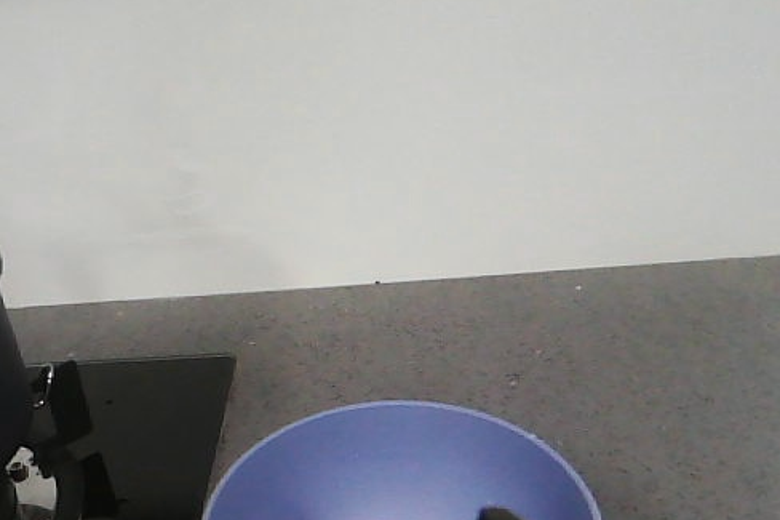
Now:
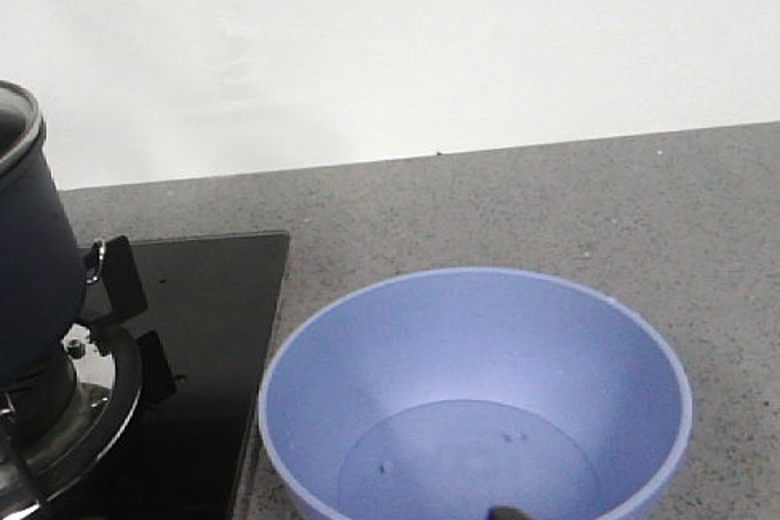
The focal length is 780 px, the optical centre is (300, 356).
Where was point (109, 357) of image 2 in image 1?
[52, 479]
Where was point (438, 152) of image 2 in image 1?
[377, 281]
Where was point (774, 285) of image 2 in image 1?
[684, 417]
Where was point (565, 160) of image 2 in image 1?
[493, 293]
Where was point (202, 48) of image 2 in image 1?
[155, 182]
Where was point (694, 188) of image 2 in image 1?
[610, 322]
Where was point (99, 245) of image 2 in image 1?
[48, 370]
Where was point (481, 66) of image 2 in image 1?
[415, 206]
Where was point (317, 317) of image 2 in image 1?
[258, 447]
